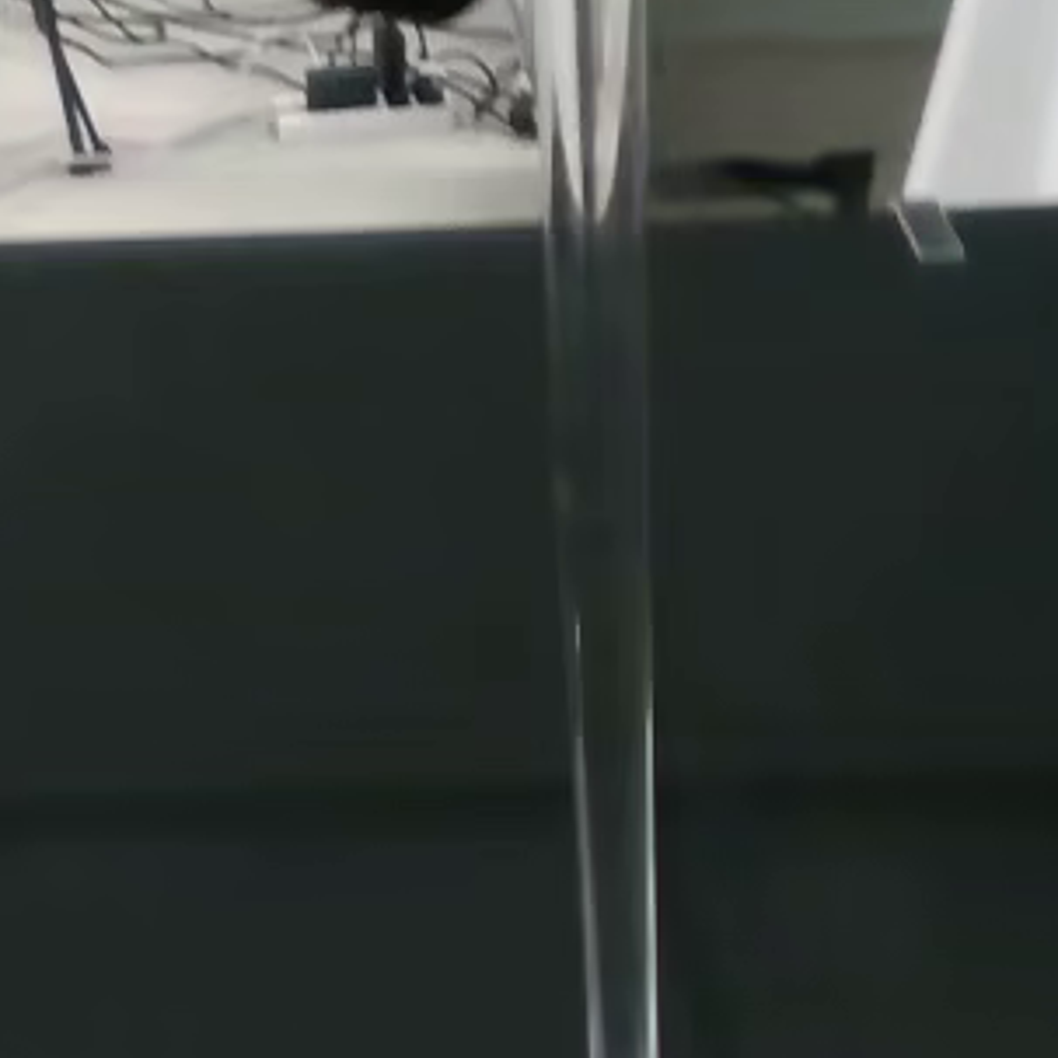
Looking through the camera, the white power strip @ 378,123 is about 2.687 m away.
